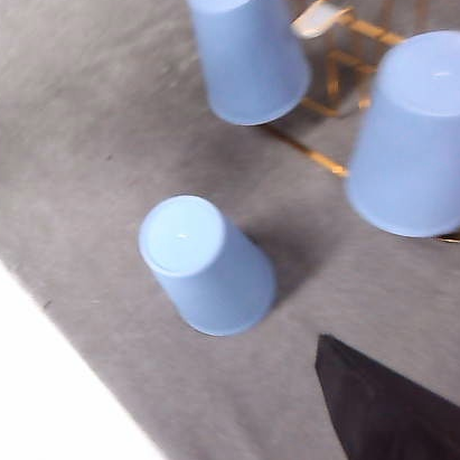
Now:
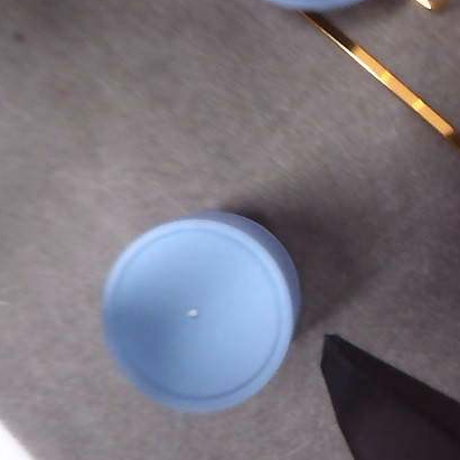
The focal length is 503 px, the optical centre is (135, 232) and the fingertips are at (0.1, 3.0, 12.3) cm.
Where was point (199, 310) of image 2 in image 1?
[186, 234]
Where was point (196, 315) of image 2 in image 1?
[184, 237]
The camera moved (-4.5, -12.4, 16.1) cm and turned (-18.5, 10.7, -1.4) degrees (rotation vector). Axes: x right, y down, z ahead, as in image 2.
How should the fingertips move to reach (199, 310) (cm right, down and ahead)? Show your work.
In image 1: (186, 234)
Lens distortion: small
Without the rotation = (186, 234) rotated by (18.5, -10.7, 1.4) degrees = (93, 66)
Disparity in y = 66 - 310 = -244 px
Pixels from centre = 66 - 232 = -166 px
Depth = (focal length × move down - pixels from centre × move ahead) / disparity = (503 × (-12.4) - (-166) × 16.1) / (-244) = (-6237.2 - (-2672.6)) / (-244) = -3564.6 / (-244) = 14.6 cm
Right of the camera = (x - centre x) × depth / focal length = (199 - 135) × 14.6 / 503 = 1.9 cm
Down from the camera = (y - centre y) × depth / focal length = (310 - 232) × 14.6 / 503 = 2.3 cm
Offset = (right, down, depth) - fingertips = (1.9, 2.3, 14.6) - (0.1, 3.0, 12.3) = (1.8, -0.7, 2.3) cm
Between the fingers? no
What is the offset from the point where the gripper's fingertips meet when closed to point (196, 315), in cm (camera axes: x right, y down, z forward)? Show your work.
In image 1: (184, 237)
Lens distortion: small
Without the rotation = (184, 237) rotated by (18.5, -10.7, 1.4) degrees = (91, 69)
Disparity in y = 69 - 315 = -246 px
Pixels from centre = 69 - 232 = -163 px
Depth = (focal length × move down - pixels from centre × move ahead) / disparity = (503 × (-12.4) - (-163) × 16.1) / (-246) = (-6237.2 - (-2624.3)) / (-246) = -3612.9 / (-246) = 14.7 cm
Right of the camera = (x - centre x) × depth / focal length = (196 - 135) × 14.7 / 503 = 1.8 cm
Down from the camera = (y - centre y) × depth / focal length = (315 - 232) × 14.7 / 503 = 2.4 cm
Offset = (right, down, depth) - fingertips = (1.8, 2.4, 14.7) - (0.1, 3.0, 12.3) = (1.7, -0.6, 2.4) cm
Between the fingers? no
